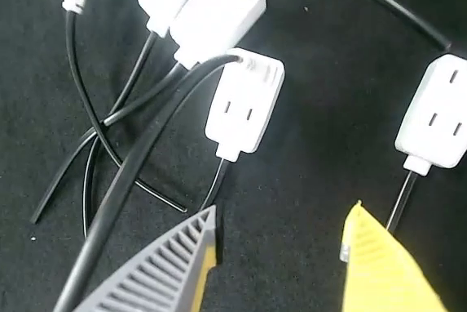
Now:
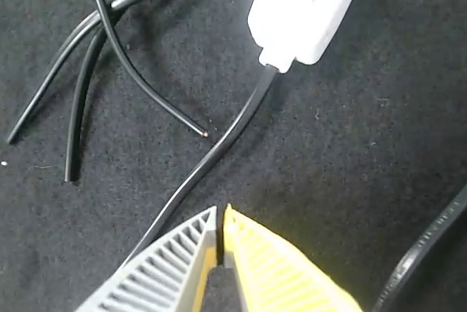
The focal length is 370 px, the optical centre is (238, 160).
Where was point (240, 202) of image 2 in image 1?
hidden
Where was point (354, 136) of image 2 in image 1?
[285, 200]
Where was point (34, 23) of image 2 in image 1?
[38, 127]
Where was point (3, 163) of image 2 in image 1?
[33, 239]
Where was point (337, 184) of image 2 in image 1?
[277, 233]
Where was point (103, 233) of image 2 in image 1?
hidden
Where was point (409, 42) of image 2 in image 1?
[315, 133]
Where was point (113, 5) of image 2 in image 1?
[105, 121]
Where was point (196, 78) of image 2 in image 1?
[171, 165]
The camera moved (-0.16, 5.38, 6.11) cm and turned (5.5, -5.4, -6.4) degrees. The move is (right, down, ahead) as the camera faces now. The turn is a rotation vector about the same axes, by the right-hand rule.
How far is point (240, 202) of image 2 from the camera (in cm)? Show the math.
In image 1: hidden, so can't triangulate
Estimated depth ~ 14.2 cm
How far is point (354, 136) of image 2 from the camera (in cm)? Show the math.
In image 1: (285, 200)
Lens distortion: small
Corrected for the turn = (285, 200) rotated by (-5.5, 5.4, 6.4) degrees = (315, 245)
Disparity in y = 245 - 136 = 109 px
Pixels from centre = 245 - 160 = 85 px
Depth = (focal length * move down - pixels from centre * move ahead) / disparity = (370 * 5.38 - 85 * 6.11) / 109 = (1990.6 - 519.35) / 109 = 1471.25 / 109 = 13.5 cm
